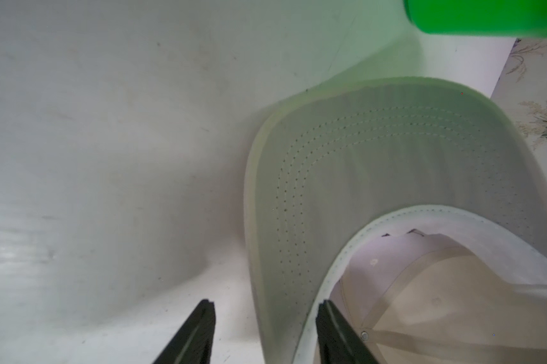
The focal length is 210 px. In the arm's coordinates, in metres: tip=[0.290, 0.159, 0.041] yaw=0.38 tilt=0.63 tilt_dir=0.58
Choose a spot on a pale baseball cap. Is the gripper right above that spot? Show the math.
Pale baseball cap: pixel (385, 148)
Where the gripper would land: (229, 267)
Offset right in the picture ≈ 0.069 m
Offset up in the picture ≈ 0.062 m
Picture right, in the arm's axes = (cos(yaw), sin(yaw)) = (cos(0.38), sin(0.38)) = (0.929, 0.371)
Picture up, in the arm's axes = (-sin(yaw), cos(yaw)) = (-0.371, 0.929)
Move = offset right × picture right + offset up × picture up = 0.069 × (0.929, 0.371) + 0.062 × (-0.371, 0.929) = (0.041, 0.083) m
Target = tip + move = (0.290, 0.159) + (0.041, 0.083) = (0.331, 0.242) m
Distance to move = √(0.041² + 0.083²) = 0.093 m
Lined up (within 0.02 m)? 0.093 ≥ 0.02, so no
